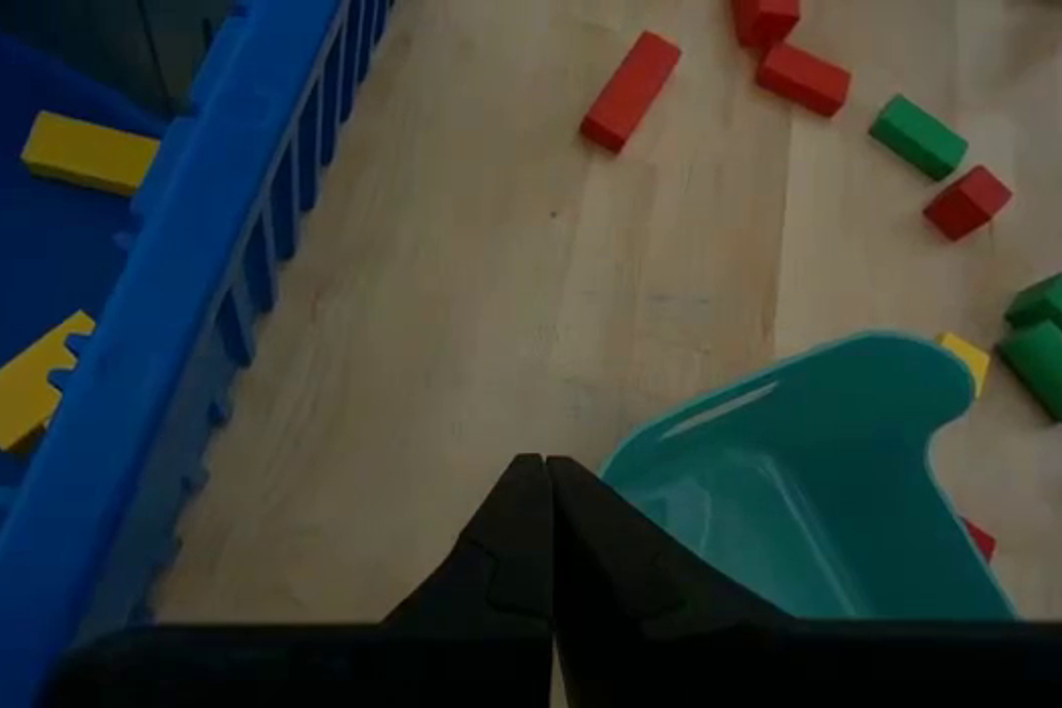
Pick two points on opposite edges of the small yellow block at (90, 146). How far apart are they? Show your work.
Real size ≈ 3.2 cm
Edge pixels: (81, 184), (96, 125)
Size in the image = √((96 − 81)² + (184 − 125)²) = 61 px
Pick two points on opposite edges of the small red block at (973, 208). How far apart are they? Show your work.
Real size ≈ 3.2 cm
Edge pixels: (951, 186), (986, 222)
Size in the image = √((986 − 951)² + (222 − 186)²) = 50 px
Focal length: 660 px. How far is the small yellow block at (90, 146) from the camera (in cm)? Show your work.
Distance = focal length × real size / size in the image = 660 × 3.2 / 61 = 34.6 cm
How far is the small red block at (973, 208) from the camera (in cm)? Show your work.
Distance = focal length × real size / size in the image = 660 × 3.2 / 50 = 42.2 cm
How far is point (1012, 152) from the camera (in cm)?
47.6
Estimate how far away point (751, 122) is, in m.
0.44
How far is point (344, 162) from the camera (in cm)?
37.4
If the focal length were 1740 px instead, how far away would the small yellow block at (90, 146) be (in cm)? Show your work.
Distance = focal length × real size / size in the image = 1740 × 3.2 / 61 = 91.3 cm
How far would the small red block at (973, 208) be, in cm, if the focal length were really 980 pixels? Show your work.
Distance = focal length × real size / size in the image = 980 × 3.2 / 50 = 62.7 cm
